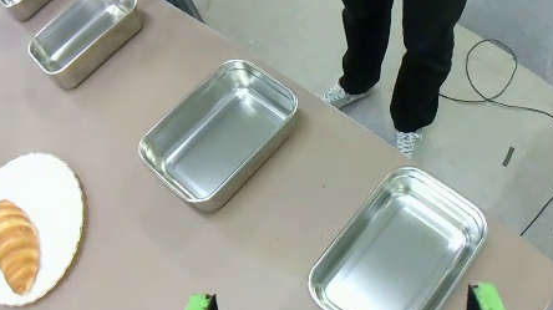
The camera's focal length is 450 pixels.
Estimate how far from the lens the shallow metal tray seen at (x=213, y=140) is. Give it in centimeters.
58.3 cm
